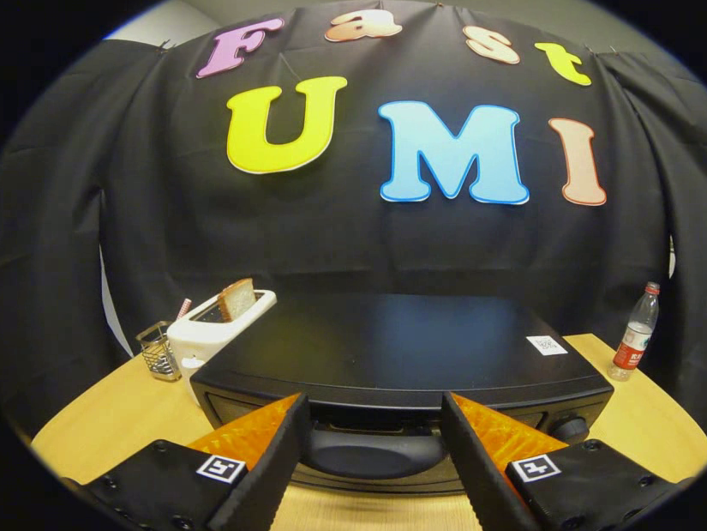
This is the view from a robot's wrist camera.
Which one is less deep in the scene, point <266, 196> or the white pop-up toaster at <215, 330>? Answer in a sentence.
Comparing point <266, 196> with the white pop-up toaster at <215, 330>, the nearer to the camera is the white pop-up toaster at <215, 330>.

Find the real distance, not the image one, between point <324, 384> and the white pop-up toaster at <215, 330>. A rough figure will do. Answer in a sentence.
Taking depth into account, point <324, 384> and the white pop-up toaster at <215, 330> are 22 centimetres apart.

Is point <536, 354> more than 10 centimetres from where the picture was taken? Yes or no?
Yes.

Okay, point <212, 409> versus point <398, 223>: which one's closer to the camera? Answer in a sentence.
Of point <212, 409> and point <398, 223>, the lower depth value goes to point <212, 409>.

need distance point <398, 223> to point <348, 91>
A rough figure will do. Tell me briefly.
Point <398, 223> and point <348, 91> sit about 41 centimetres from each other.

Estimate the distance that separates point <542, 138> and point <212, 409>. A rough figure will do. Answer in a sentence.
Taking depth into account, point <542, 138> and point <212, 409> are 87 centimetres apart.

